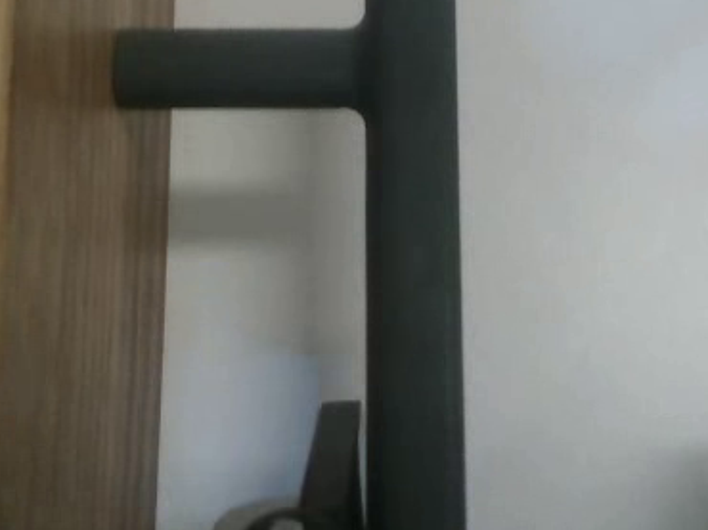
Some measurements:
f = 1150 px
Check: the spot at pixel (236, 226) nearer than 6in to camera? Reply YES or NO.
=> NO
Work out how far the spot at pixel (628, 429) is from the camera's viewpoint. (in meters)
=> 0.249m
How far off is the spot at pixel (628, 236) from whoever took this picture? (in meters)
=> 0.257m
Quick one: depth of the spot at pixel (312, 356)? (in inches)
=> 10.0in
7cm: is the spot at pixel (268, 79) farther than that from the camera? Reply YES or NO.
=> YES
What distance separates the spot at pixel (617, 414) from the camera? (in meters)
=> 0.250m
